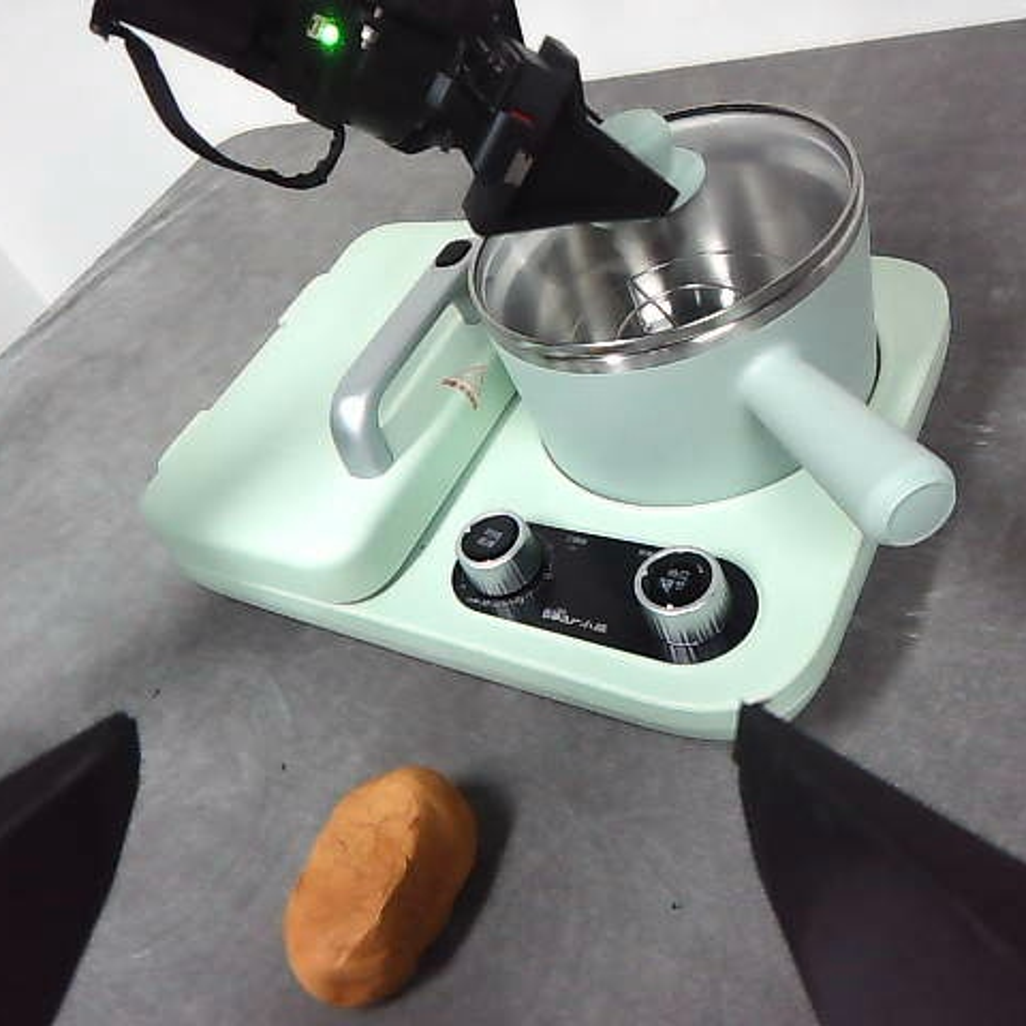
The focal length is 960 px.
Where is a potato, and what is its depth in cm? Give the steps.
Position in the image: (392, 856)
Endpoints: (312, 853), (446, 920)
Size in the image = sqrt((446 - 312)^2 + (920 - 853)^2) = 150 px
Real size ≈ 5.8 cm
Depth = focal length * real size / size in the image = 960 * 5.8 / 150 = 37.1 cm
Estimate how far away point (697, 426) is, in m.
0.372
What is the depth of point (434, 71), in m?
0.334
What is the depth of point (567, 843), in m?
0.390
